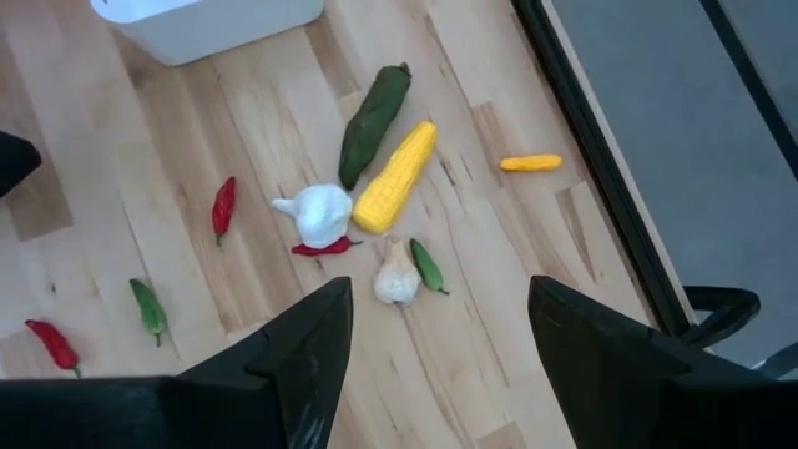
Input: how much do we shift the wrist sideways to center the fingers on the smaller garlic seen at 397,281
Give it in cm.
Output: left: 1.8 centimetres
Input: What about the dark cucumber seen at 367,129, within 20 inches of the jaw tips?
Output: yes
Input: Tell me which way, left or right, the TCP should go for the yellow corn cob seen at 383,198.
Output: left
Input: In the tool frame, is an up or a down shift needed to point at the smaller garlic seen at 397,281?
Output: down
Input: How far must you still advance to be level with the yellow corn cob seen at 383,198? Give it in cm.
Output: 25.9 centimetres
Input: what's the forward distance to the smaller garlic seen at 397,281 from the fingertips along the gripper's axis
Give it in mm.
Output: 224 millimetres
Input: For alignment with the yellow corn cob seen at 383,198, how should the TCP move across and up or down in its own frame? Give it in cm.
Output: left: 3.0 centimetres, then down: 4.9 centimetres
